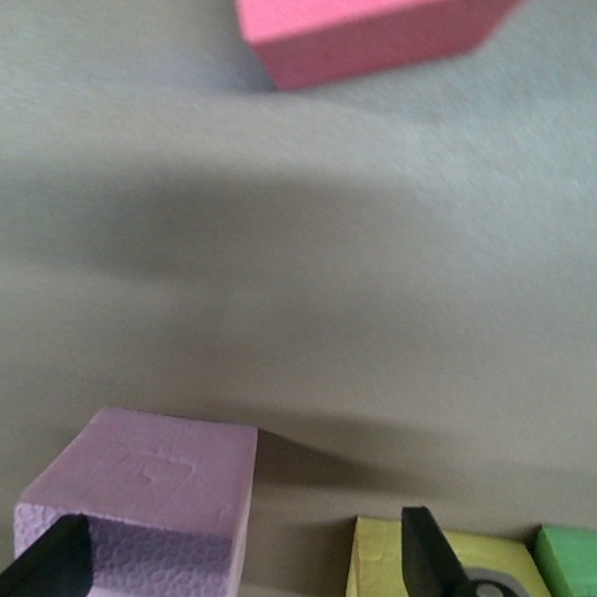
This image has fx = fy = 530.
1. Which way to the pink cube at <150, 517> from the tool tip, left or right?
left
